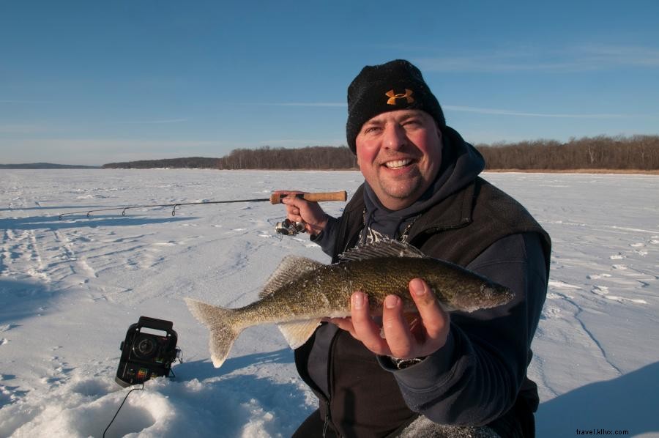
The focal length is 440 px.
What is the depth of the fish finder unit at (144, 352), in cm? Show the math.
Edges: (143, 316), (143, 383)
Real size ≈ 14.7 cm
Size in pixels = 383 − 316 = 67 px
Depth = focal length × real size ÷ size in pixels = 440 × 14.7 ÷ 67 = 96.5 cm
